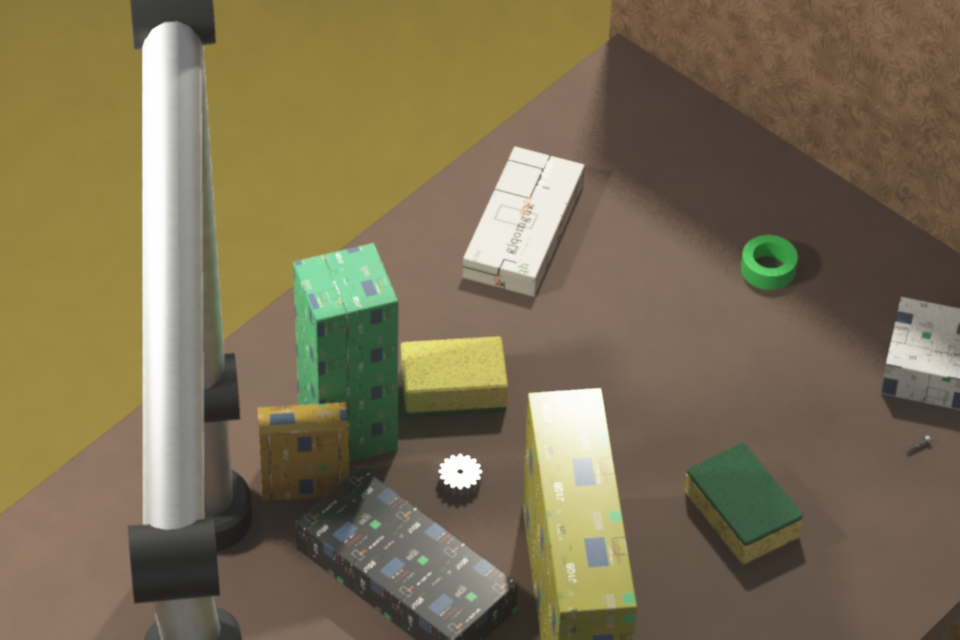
Depth of the box at (404, 563) from the viewer? No need to be exact. Tell me briefly.
That's 2.7 m.
I'm trying to tell which is farther from the camera, the spot at (199, 312) or the spot at (685, 315). Tell me briefly.
Farther: the spot at (685, 315)
Need depth of the sponge at (743, 503) from the camera. No need to be exact. Tell me briefly.
Looks like 2.8 m.
depth from camera for the spot at (478, 465)
No need to be exact. Tell me briefly.
2.8 m from the camera.
Pick the farther one: the spot at (464, 258) or the spot at (301, 54). Tell me briefly.
The spot at (301, 54) is further away.
I need the actual distance from the sponge at (743, 503) to the box at (404, 563), not the on-screen one. No need to be exact. Tell me briefly.
0.3 m or so.
